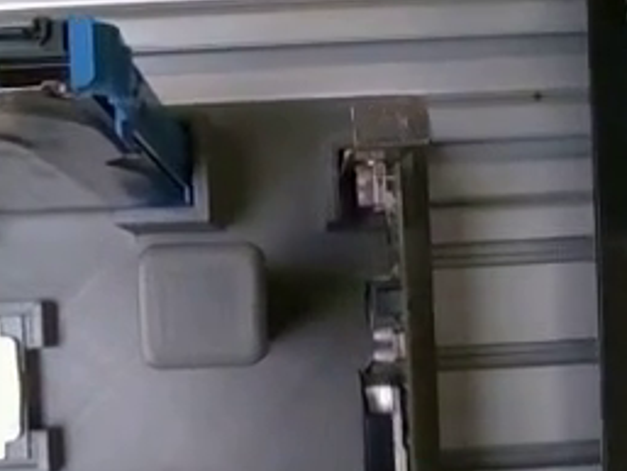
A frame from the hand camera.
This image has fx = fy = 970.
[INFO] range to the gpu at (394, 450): 282 mm
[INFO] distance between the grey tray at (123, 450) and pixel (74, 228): 84 mm
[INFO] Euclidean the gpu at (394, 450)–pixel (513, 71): 163 mm
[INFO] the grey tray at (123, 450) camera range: 356 mm
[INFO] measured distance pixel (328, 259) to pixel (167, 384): 76 mm
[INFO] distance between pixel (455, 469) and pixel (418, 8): 177 mm
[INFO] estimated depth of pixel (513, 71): 371 mm
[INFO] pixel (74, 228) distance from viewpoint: 362 mm
